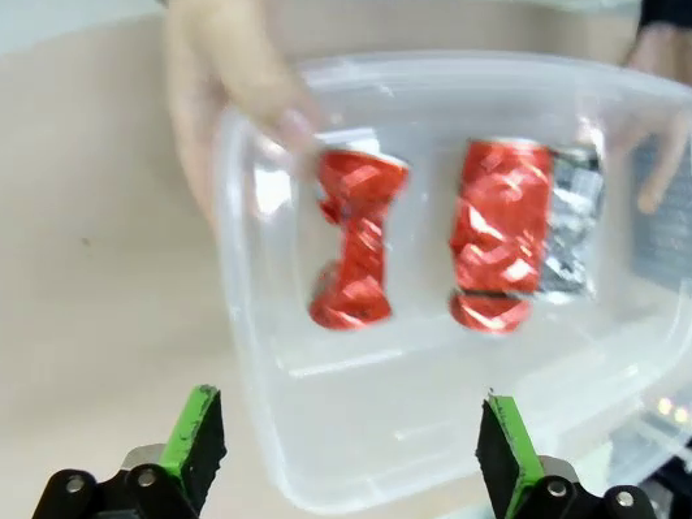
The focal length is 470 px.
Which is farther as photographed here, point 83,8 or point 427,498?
point 83,8

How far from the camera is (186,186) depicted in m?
0.358

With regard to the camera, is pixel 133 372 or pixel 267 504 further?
pixel 267 504

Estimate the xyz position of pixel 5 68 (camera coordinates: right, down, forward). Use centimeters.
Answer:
(-27.0, -15.9, 28.7)

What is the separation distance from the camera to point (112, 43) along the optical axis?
0.314 metres

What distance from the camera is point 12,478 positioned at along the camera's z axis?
1.132 ft

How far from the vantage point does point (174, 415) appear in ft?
1.283

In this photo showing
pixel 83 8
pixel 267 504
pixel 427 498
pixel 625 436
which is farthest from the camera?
pixel 83 8

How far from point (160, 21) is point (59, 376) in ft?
1.018

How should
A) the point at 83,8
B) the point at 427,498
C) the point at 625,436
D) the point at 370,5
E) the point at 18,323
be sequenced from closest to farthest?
the point at 18,323 → the point at 370,5 → the point at 427,498 → the point at 625,436 → the point at 83,8

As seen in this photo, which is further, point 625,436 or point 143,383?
point 625,436

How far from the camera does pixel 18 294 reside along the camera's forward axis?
1.067 feet

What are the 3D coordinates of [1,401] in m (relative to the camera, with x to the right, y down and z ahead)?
(-0.311, 0.125, 0.333)

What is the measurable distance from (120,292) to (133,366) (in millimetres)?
67

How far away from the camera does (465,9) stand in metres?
0.400

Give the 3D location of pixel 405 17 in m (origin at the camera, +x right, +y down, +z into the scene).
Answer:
(0.054, -0.217, 0.384)

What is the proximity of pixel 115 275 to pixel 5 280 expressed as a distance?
3.91 inches

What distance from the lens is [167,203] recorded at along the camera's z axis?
13.99 inches

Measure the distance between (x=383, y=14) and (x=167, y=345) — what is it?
342 mm

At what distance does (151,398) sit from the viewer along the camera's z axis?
38.1 cm

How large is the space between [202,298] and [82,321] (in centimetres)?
10.6

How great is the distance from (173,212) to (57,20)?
3.638 ft

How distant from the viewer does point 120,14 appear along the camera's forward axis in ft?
3.495
